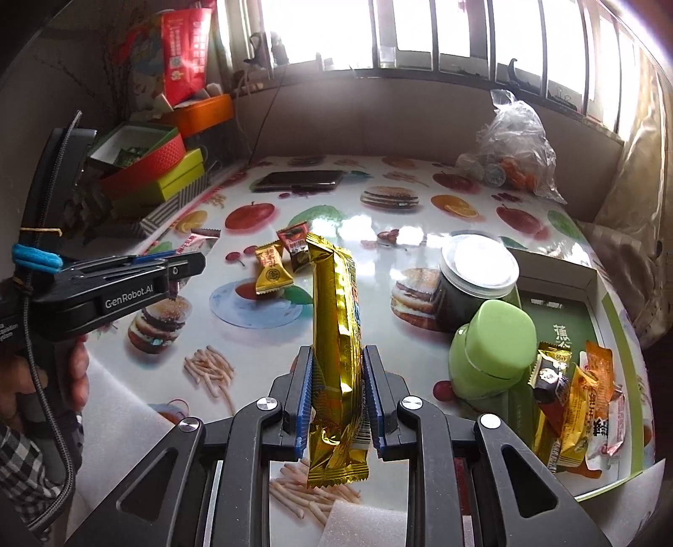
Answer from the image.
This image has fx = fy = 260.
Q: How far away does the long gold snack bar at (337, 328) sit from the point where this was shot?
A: Roughly 11.5 cm
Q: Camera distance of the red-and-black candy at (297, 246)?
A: Roughly 28.7 cm
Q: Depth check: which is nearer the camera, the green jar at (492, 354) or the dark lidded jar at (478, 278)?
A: The green jar
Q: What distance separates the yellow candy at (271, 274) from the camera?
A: Roughly 26.1 cm
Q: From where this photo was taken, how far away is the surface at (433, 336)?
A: Roughly 21.1 cm
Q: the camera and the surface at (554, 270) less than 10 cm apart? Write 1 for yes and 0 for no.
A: 0
